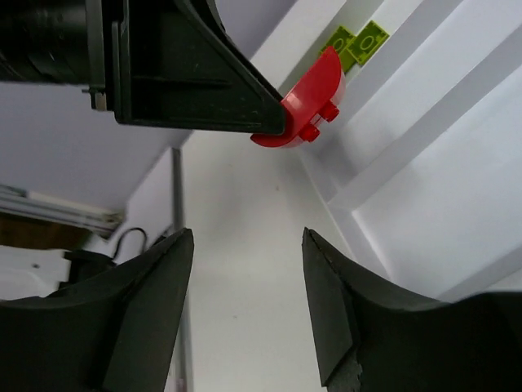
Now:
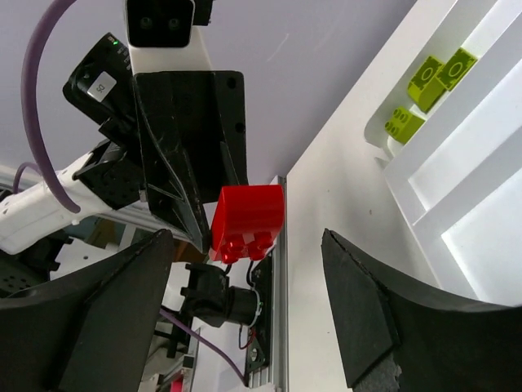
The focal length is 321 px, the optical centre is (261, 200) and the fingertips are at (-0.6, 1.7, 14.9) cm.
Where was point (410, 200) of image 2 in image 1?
[324, 179]
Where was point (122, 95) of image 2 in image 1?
out of view
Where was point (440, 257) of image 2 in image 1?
[352, 234]
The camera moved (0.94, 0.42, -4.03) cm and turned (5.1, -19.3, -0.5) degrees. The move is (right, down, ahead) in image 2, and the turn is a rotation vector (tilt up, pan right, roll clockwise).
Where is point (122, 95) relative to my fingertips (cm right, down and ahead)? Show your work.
In image 1: out of view, so can't triangulate
Estimated depth ≈ 27.7 cm
Right of the camera ≈ -12.1 cm
Down from the camera ≈ -9.2 cm
Offset = (right, down, depth) - fingertips = (-12.1, -9.2, 27.7) - (-0.6, 1.7, 14.9) = (-11.5, -10.9, 12.8) cm
If I closed now, would that point be between the fingertips? no
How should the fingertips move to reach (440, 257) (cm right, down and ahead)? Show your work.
In image 1: (352, 234)
Lens distortion: small
With the camera's turn undone = (352, 234) rotated by (-5.1, 19.3, 0.5) degrees = (489, 274)
Parallax in x = 489 - 440 = 49 px
Pixels from centre = 489 - 261 = 228 px
Depth = (focal length · move right - pixels from centre · move ahead) / parallax = (321 · 0.94 - 228 · (-4.03)) / 49 = (301.74 - (-918.84)) / 49 = 1220.58 / 49 = 24.9 cm
Right of the camera ≈ 14.1 cm
Down from the camera ≈ 4.5 cm
Offset = (right, down, depth) - fingertips = (14.1, 4.5, 24.9) - (-0.6, 1.7, 14.9) = (14.7, 2.8, 10.0) cm
If I closed now, would that point be between the fingertips? no
